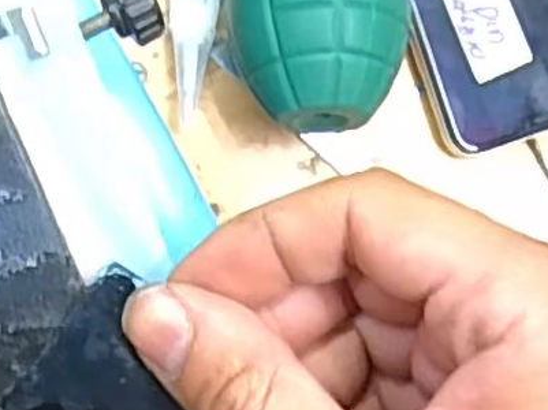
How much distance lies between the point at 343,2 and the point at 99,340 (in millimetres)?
139

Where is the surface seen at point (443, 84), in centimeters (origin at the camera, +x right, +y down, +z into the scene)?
(6.2, -4.5, 33.4)

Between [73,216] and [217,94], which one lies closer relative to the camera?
[73,216]

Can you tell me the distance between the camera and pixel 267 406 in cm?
16.5

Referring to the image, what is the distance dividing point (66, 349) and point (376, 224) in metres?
0.07

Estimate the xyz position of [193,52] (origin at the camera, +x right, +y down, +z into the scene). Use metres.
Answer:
(-0.028, -0.054, 0.317)

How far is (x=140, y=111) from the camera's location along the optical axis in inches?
9.93

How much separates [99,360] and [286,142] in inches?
6.47

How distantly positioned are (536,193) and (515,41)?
0.195ft

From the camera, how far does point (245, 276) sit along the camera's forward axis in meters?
0.18

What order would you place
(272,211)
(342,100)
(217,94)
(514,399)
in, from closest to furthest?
(514,399)
(272,211)
(342,100)
(217,94)

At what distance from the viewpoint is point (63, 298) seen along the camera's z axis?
18.5cm

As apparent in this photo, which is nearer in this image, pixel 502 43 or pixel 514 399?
pixel 514 399

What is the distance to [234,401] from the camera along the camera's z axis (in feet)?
0.55

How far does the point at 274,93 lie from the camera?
283 mm

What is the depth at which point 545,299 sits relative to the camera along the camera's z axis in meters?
0.15

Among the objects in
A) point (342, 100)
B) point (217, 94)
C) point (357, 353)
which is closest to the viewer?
point (357, 353)

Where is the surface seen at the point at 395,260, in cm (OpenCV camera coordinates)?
(2.2, 1.0, 16.5)

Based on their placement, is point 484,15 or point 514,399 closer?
point 514,399

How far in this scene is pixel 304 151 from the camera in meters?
0.34

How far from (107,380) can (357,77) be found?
0.14m

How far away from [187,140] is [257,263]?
0.499ft

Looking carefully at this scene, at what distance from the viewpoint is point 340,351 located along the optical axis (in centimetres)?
20.1
